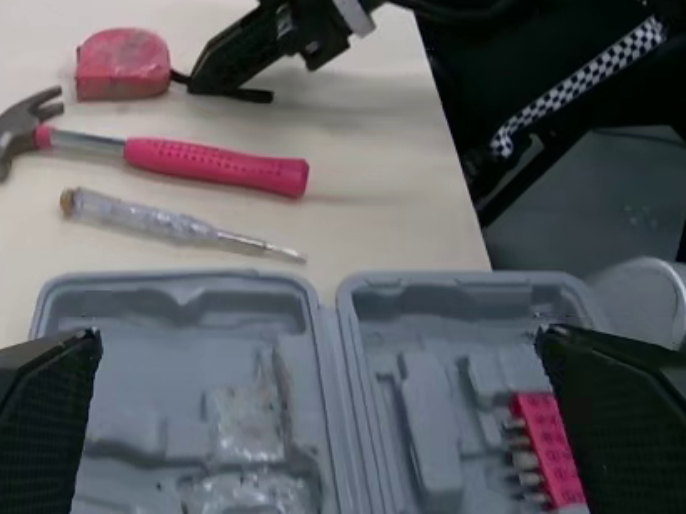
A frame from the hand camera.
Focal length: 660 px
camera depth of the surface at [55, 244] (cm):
32.0
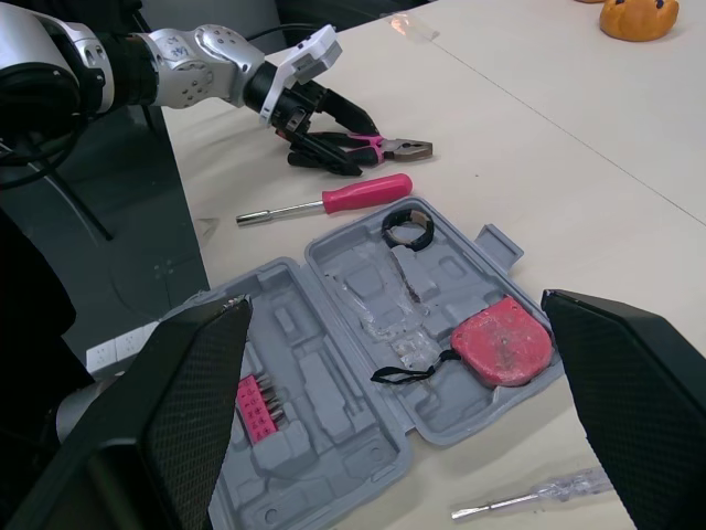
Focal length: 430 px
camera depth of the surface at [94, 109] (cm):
34.6
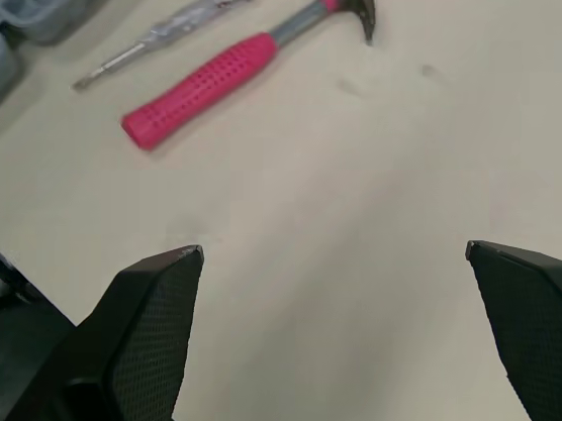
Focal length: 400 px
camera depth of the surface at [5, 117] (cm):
25.3
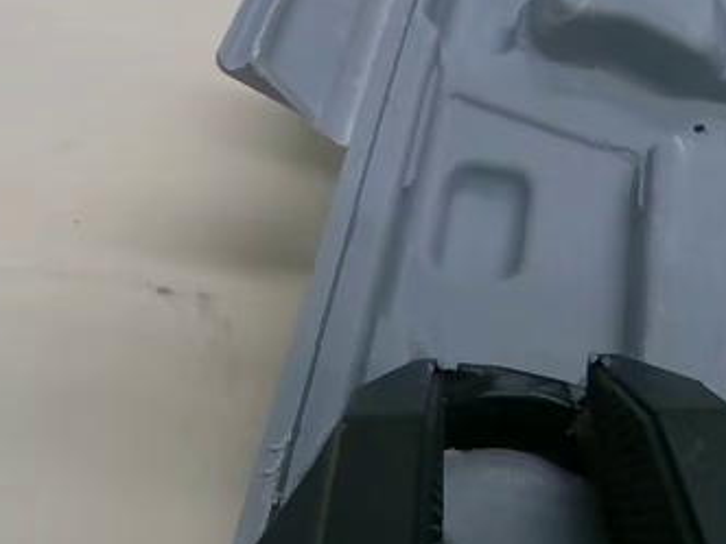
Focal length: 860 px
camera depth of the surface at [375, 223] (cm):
11.8
